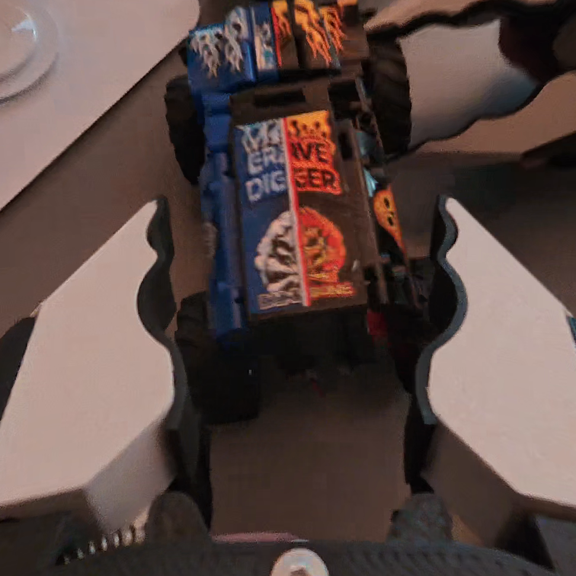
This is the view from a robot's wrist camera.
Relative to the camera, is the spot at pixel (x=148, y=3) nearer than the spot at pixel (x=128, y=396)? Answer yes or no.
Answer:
no
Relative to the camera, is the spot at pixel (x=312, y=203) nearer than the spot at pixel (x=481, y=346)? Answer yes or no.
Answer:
no
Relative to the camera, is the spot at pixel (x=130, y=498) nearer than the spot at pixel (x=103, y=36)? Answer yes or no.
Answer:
yes
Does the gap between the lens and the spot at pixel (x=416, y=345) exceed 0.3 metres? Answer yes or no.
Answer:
no
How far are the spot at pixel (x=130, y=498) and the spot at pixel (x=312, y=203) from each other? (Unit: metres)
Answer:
0.108 metres
